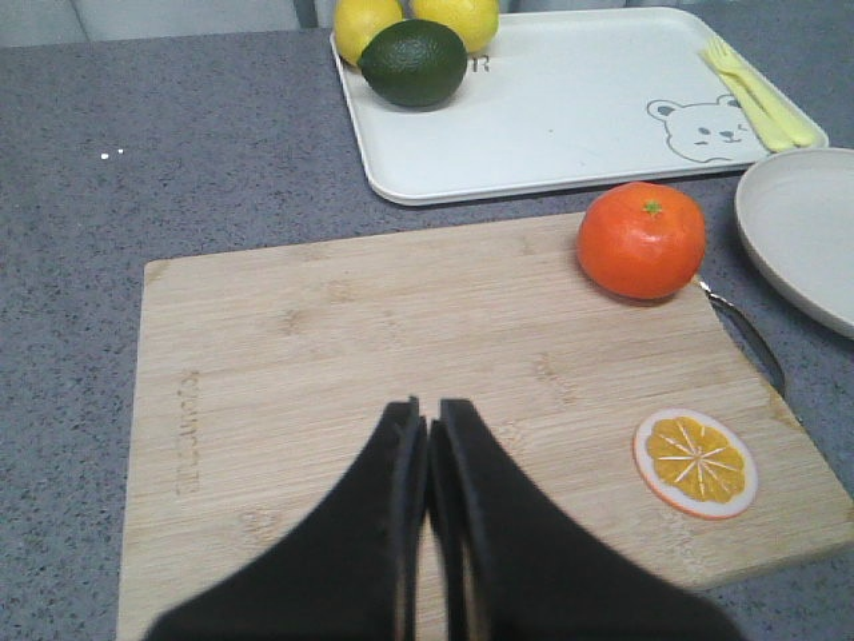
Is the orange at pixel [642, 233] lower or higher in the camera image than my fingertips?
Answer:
higher
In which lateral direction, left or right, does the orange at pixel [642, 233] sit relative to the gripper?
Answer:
right
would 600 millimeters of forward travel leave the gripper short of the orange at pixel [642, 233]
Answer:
nope
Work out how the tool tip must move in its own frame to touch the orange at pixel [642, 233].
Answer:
right 122 millimeters, down 24 millimeters, forward 253 millimeters
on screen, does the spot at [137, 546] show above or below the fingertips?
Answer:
below
